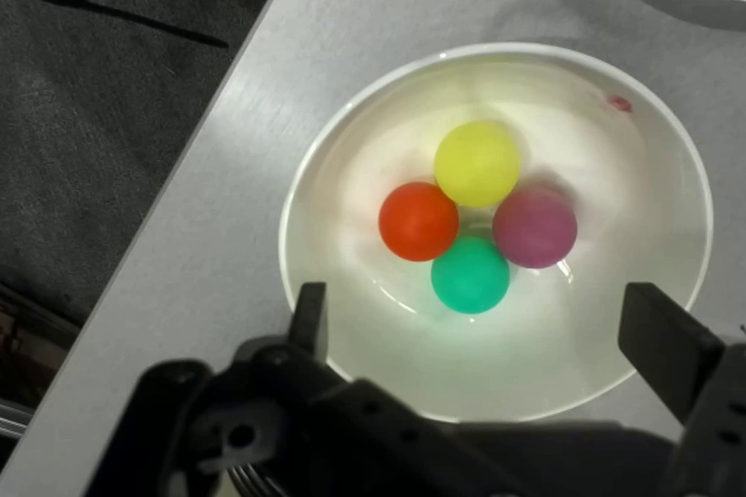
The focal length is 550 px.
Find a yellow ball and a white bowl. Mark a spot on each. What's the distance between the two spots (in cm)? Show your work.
Yellow ball: pixel (477, 164), depth ≈ 24.3 cm
White bowl: pixel (601, 325), depth ≈ 26.6 cm
Offset across the image ≈ 10.0 cm
Depth offset = 26.6 - 24.3 = 2.3 cm
Straight-line distance = √(offset across the image² + depth offset²) = √(10.0² + 2.3²) = 10.3 cm
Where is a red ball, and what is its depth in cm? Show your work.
Position in the image: (419, 222)
Opposite edges: (389, 193), (446, 250)
Span in the image = √((446 - 389)² + (250 - 193)²) = 81 px
Actual span ≈ 3.9 cm
Distance = focal length × actual span / span in the image = 550 × 3.9 / 81 = 26.5 cm
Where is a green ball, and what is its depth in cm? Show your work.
Position in the image: (471, 275)
Opposite edges: (444, 304), (498, 250)
Span in the image = √((498 - 444)² + (304 - 250)²) = 76 px
Actual span ≈ 3.8 cm
Distance = focal length × actual span / span in the image = 550 × 3.8 / 76 = 27.5 cm
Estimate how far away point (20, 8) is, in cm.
101.9
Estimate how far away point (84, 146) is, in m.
1.119
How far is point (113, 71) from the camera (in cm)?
105.5
